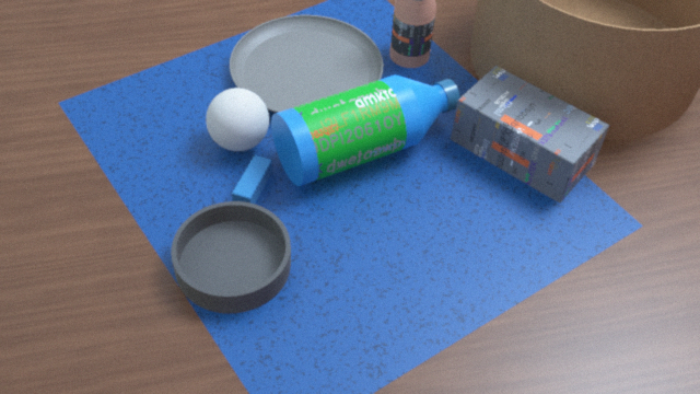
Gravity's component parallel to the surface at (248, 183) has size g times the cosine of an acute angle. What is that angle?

90 deg

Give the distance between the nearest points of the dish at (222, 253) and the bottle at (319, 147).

4.3 centimetres

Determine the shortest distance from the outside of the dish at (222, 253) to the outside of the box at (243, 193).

1.2 centimetres

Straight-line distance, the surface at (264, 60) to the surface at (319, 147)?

19.0 centimetres

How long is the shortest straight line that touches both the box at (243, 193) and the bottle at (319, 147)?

1.0 centimetres

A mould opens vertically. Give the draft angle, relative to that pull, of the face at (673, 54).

2 deg

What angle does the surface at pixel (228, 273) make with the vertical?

90 deg

